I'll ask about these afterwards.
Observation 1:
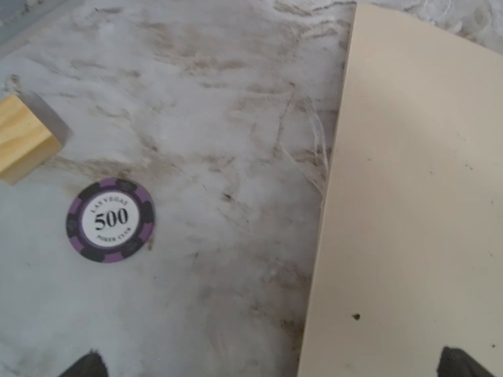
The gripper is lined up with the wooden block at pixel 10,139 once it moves 124 mm to the left and 32 mm up.
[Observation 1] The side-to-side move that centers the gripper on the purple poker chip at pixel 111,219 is 79 mm to the left.
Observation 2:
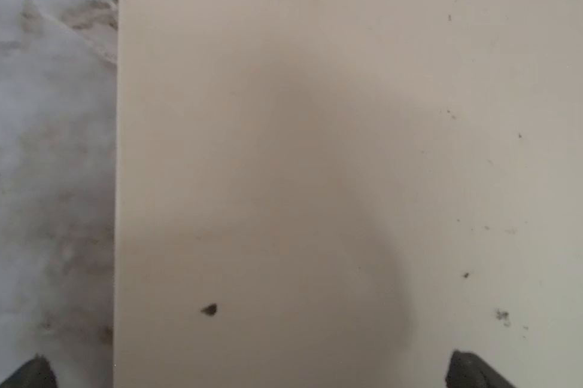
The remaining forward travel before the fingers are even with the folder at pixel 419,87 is 56 mm.
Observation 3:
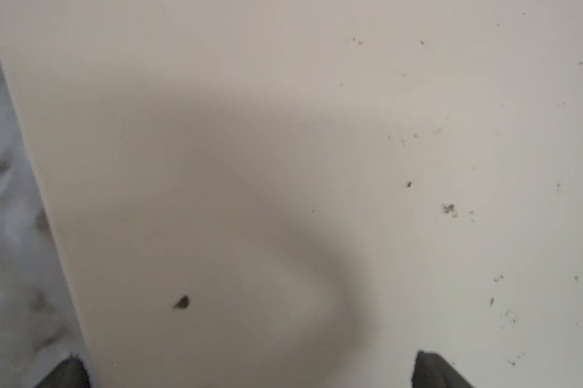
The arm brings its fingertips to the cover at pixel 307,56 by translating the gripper 18 mm to the right, 58 mm up and 58 mm forward.
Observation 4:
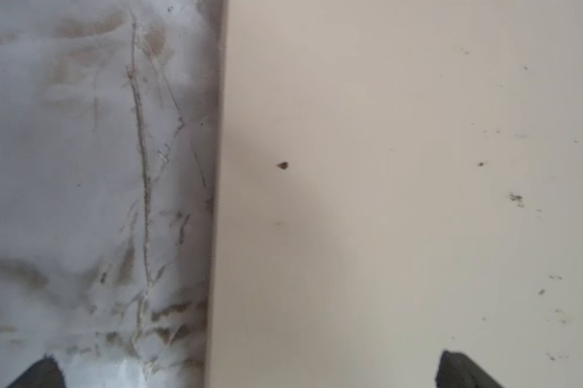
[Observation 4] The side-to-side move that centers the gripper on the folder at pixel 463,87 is 86 mm to the right.
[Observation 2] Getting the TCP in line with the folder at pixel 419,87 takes 53 mm to the right and 49 mm up.
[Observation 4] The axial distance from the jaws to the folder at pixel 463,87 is 91 mm.
